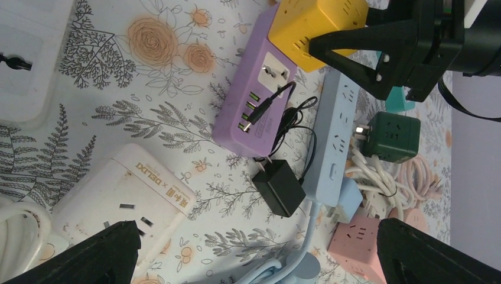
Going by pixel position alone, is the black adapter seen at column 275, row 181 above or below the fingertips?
The black adapter seen at column 275, row 181 appears above the fingertips in the camera image.
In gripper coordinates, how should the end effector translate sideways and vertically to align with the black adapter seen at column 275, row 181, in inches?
Move 0.8in to the right and 2.7in down.
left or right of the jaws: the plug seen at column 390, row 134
Right for the plug seen at column 390, row 134.
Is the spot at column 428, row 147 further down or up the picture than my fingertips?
In the picture, the spot at column 428, row 147 appears further up.
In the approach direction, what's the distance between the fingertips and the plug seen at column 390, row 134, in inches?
9.7in ahead.
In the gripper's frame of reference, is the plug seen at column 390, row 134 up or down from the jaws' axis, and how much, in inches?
Move the gripper 2.6in down.
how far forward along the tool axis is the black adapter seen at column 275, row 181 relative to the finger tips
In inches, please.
5.4in in the pointing direction.
